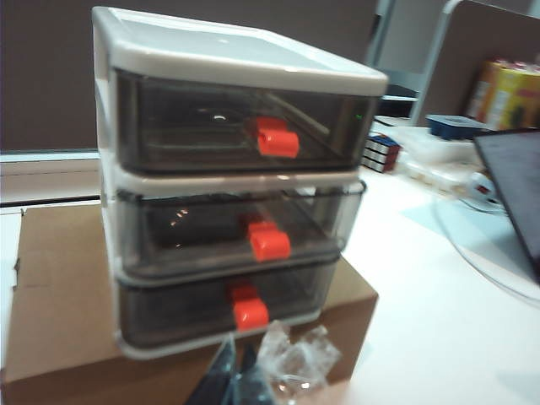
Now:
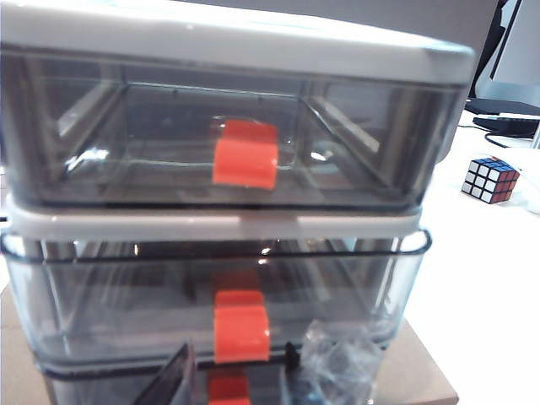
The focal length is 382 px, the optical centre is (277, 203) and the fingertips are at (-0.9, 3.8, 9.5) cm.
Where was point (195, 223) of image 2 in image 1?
[238, 181]
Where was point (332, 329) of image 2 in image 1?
[308, 248]
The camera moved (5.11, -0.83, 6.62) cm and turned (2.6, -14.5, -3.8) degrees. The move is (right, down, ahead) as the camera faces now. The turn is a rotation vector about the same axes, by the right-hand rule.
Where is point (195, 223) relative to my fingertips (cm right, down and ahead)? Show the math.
Same point in image 1: (238, 181)
Lens distortion: small
With the camera's turn undone = (238, 181) rotated by (-2.6, 14.5, 3.8) degrees = (336, 199)
Shift in x = 336 - 195 = 141 px
Pixels from centre = 336 - 277 = 59 px
Depth = (focal length * move right - pixels from centre * move ahead) / shift = (382 * 5.11 - 59 * 6.62) / 141 = (1952.02 - 390.58) / 141 = 1561.44 / 141 = 11.1 cm
Right of the camera = (x - centre x) * depth / focal length = (195 - 277) * 11.1 / 382 = -2.4 cm
Down from the camera = (y - centre y) * depth / focal length = (223 - 203) * 11.1 / 382 = 0.6 cm
From the fingertips = (right, down, depth) - fingertips = (-2.4, 0.6, 11.1) - (-0.9, 3.8, 9.5) = (-1.5, -3.2, 1.6) cm
Between the fingers? no
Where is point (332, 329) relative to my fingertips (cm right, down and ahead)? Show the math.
Same point in image 1: (308, 248)
Lens distortion: small
With the camera's turn undone = (308, 248) rotated by (-2.6, 14.5, 3.8) degrees = (406, 274)
Shift in x = 406 - 332 = 74 px
Pixels from centre = 406 - 277 = 129 px
Depth = (focal length * move right - pixels from centre * move ahead) / shift = (382 * 5.11 - 129 * 6.62) / 74 = (1952.02 - 853.98) / 74 = 1098.04 / 74 = 14.8 cm
Right of the camera = (x - centre x) * depth / focal length = (332 - 277) * 14.8 / 382 = 2.1 cm
Down from the camera = (y - centre y) * depth / focal length = (329 - 203) * 14.8 / 382 = 4.9 cm
From the fingertips = (right, down, depth) - fingertips = (2.1, 4.9, 14.8) - (-0.9, 3.8, 9.5) = (3.0, 1.1, 5.3) cm
Between the fingers? no
